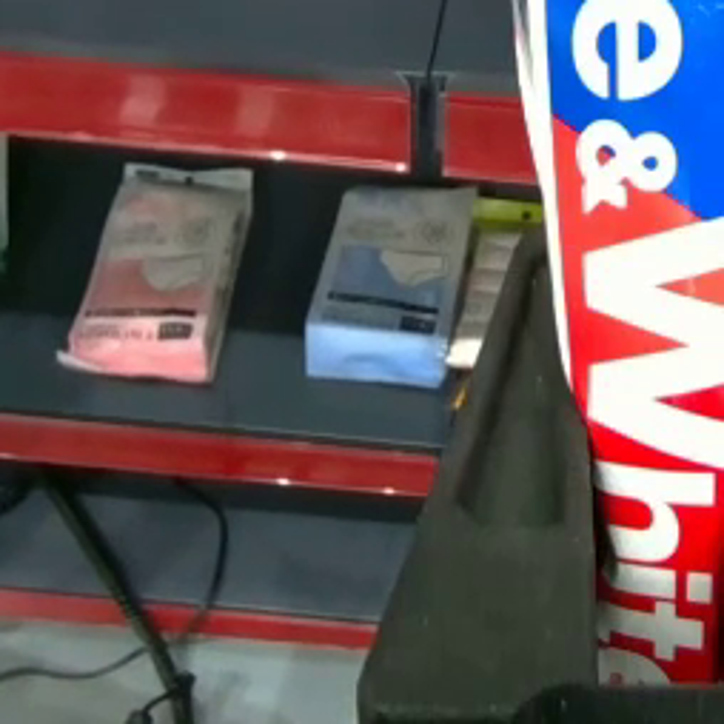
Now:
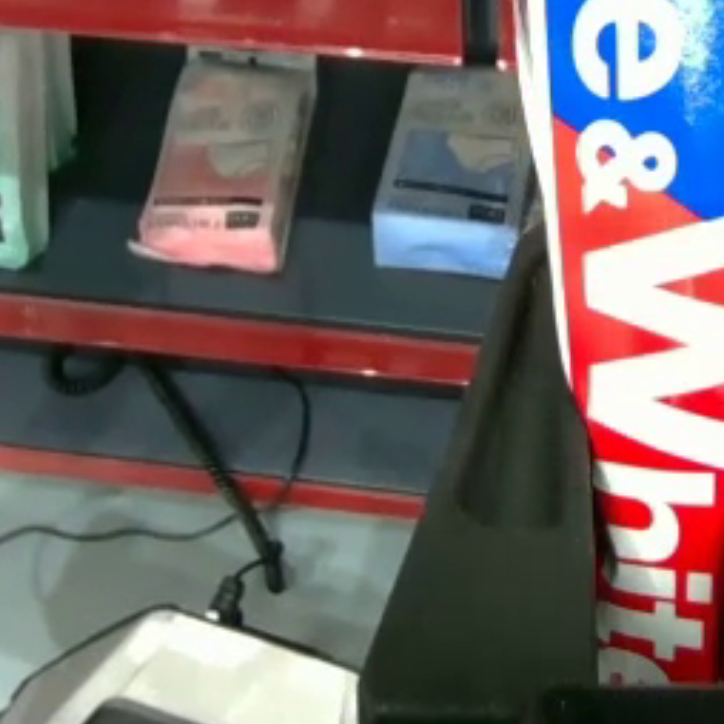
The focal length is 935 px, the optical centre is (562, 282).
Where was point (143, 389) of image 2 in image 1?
[50, 513]
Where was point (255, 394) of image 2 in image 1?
[170, 519]
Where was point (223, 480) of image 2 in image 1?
[132, 609]
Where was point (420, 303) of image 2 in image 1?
[350, 413]
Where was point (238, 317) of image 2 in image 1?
[164, 429]
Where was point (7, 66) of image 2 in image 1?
out of view
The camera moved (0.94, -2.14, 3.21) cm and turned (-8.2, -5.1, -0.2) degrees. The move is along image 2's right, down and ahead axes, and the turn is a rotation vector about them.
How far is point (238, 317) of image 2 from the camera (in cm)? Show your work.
In image 1: (164, 429)
Lens distortion: small
Corrected for the turn = (164, 429) rotated by (8.2, 5.1, 0.2) degrees = (263, 290)
Shift in y = 290 - 317 = -27 px
Pixels from centre = 290 - 282 = 8 px
Depth = (focal length * move down - pixels from centre * move ahead) / shift = (935 * (-2.14) - 8 * 3.21) / (-27) = (-2000.9 - 25.68) / (-27) = -2026.58 / (-27) = 75.1 cm
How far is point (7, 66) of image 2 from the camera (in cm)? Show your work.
In image 1: out of view, so can't triangulate
Depth: about 71.1 cm
